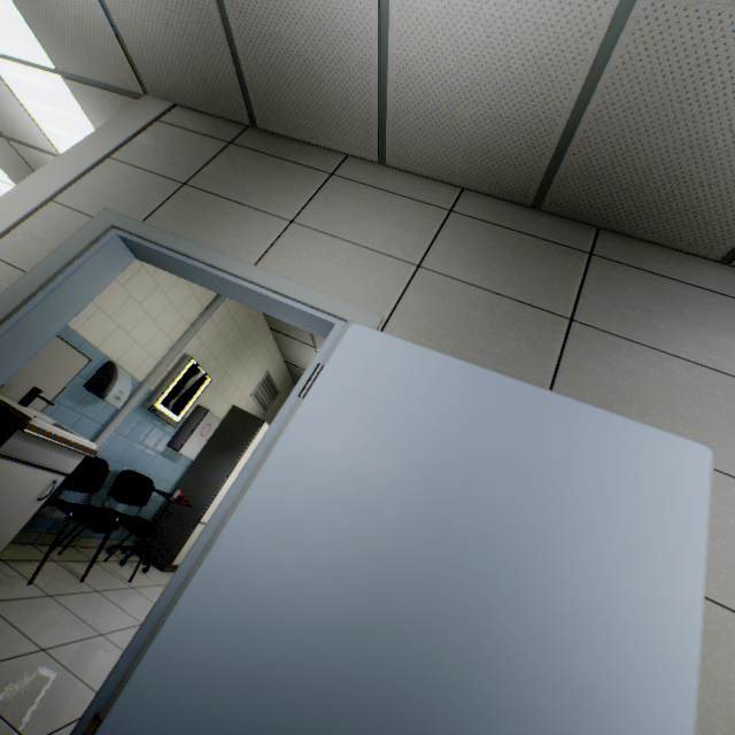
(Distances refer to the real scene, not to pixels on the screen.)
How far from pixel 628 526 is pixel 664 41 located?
1.80m

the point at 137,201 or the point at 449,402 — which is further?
the point at 137,201

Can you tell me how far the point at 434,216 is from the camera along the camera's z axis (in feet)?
7.16

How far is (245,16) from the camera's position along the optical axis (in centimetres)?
204

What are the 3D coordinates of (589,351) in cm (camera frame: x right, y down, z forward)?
(105, -7, 173)

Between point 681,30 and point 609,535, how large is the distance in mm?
1848

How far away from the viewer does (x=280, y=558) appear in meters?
1.24

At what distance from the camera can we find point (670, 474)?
125 centimetres

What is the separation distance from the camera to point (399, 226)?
2.15 m

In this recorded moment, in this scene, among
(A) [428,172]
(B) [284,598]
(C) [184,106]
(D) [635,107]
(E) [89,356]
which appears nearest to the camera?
(B) [284,598]

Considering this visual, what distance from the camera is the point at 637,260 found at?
1992 mm

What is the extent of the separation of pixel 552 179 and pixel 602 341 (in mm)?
943

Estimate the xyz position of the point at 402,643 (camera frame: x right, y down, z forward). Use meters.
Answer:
(0.10, 0.82, 1.09)

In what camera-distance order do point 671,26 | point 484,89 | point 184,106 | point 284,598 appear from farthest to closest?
point 184,106 → point 484,89 → point 671,26 → point 284,598

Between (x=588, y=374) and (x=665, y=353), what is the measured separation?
15.9 inches

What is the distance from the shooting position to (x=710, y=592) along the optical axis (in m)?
1.27

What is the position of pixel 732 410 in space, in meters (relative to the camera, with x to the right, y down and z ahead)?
(1.57, 0.19, 1.58)

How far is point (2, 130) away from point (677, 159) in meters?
6.53

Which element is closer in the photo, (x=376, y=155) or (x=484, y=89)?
(x=484, y=89)

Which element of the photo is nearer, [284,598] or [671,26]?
[284,598]

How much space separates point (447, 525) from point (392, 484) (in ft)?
0.75

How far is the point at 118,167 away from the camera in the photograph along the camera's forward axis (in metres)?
2.46

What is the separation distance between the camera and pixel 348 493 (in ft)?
4.34
